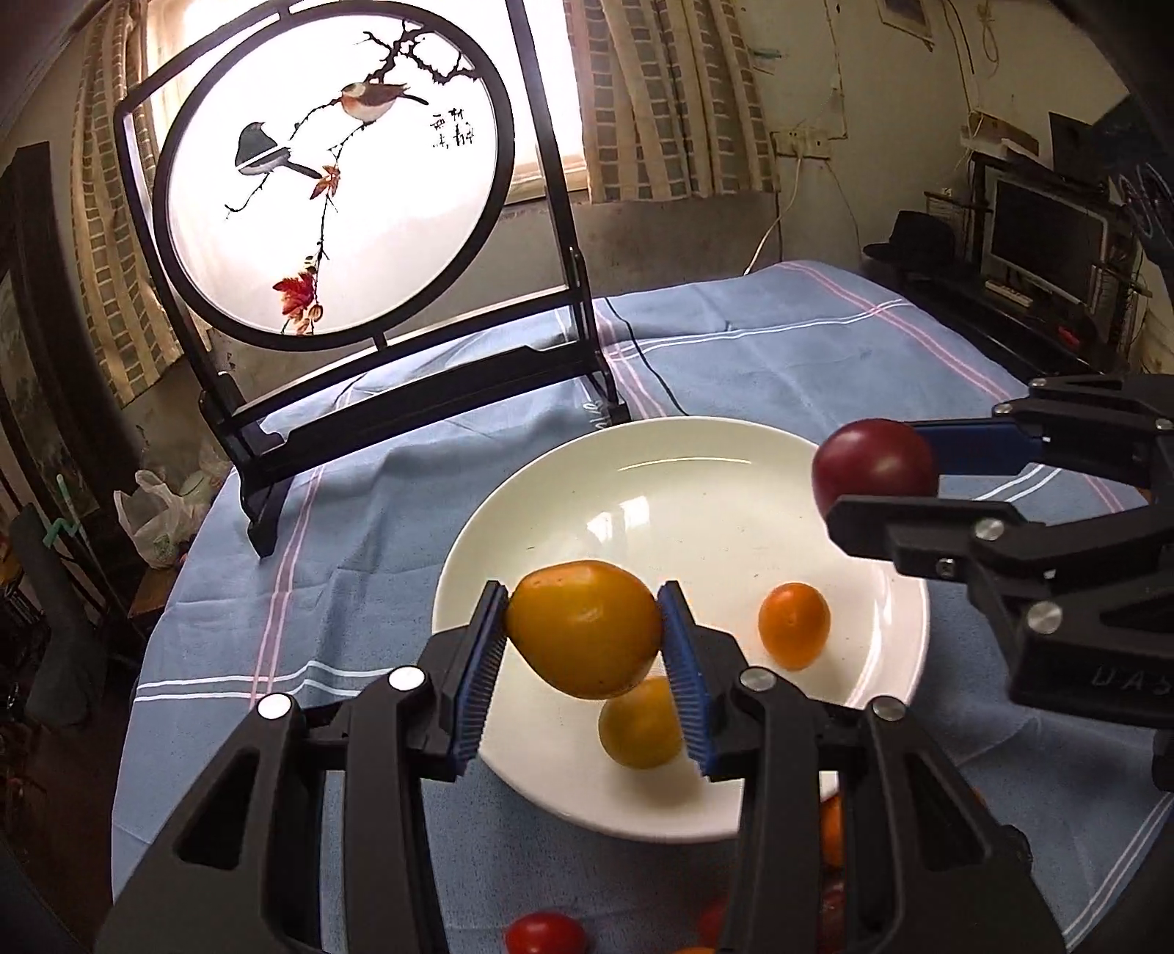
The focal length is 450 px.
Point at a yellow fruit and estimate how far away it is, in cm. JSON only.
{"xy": [585, 624], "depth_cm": 10.3}
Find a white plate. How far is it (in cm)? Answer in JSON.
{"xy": [706, 505], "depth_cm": 27.8}
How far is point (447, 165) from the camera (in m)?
0.268
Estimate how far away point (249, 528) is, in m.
0.326
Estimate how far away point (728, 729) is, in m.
0.068
